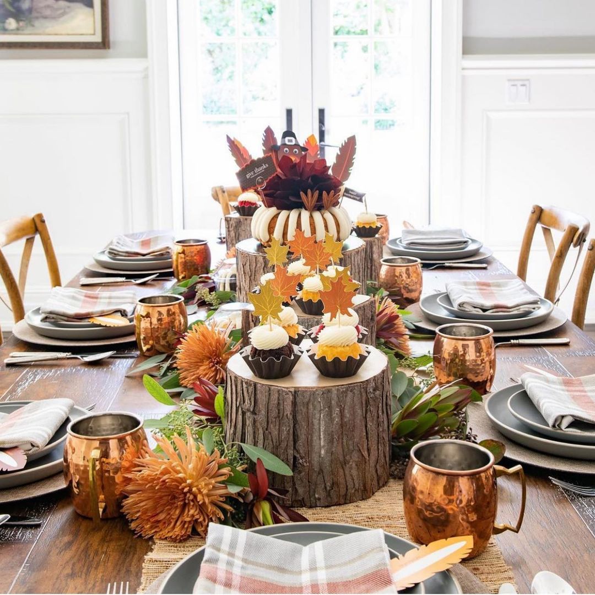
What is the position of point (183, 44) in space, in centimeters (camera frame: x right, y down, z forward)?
(-58, -128, 403)

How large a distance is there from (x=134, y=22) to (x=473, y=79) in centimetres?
167

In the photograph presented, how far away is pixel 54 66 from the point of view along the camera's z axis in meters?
3.87

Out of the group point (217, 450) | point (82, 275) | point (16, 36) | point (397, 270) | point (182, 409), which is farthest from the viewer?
point (16, 36)

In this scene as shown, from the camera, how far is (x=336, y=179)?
1400 millimetres

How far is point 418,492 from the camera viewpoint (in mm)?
713

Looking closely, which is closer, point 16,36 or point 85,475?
point 85,475

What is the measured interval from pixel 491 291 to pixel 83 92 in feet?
9.36

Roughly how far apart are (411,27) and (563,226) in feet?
6.64

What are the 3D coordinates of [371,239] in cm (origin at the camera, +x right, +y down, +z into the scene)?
(17, -13, 179)

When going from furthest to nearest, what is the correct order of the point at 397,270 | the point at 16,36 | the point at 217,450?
1. the point at 16,36
2. the point at 397,270
3. the point at 217,450

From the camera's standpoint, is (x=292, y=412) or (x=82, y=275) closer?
(x=292, y=412)

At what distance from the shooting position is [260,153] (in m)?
4.24

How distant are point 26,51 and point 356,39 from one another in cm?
163

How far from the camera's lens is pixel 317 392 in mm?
812

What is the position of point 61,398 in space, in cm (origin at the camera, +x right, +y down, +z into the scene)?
(-34, 15, 115)

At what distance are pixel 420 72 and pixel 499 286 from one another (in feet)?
8.54

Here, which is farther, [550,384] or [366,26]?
[366,26]

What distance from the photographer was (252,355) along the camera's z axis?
2.77 feet

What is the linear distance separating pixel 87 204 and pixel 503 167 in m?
2.11

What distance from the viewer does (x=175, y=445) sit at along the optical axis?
86cm

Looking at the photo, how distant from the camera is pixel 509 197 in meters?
4.00

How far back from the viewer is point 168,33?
382 centimetres
